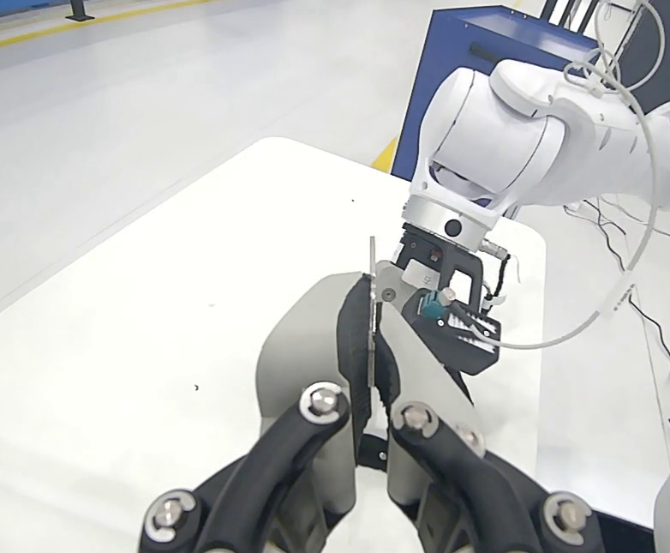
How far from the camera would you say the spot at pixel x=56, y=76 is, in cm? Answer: I'd estimate 235.7cm.
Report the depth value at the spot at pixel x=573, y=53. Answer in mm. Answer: 1086mm.
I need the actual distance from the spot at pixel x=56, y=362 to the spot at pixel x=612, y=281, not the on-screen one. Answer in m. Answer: I'd say 2.039m.
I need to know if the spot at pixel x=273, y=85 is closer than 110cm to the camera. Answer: No.
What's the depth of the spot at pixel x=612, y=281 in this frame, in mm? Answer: 1752mm from the camera.
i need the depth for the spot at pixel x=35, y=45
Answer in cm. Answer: The camera is 264.7cm from the spot at pixel x=35, y=45.
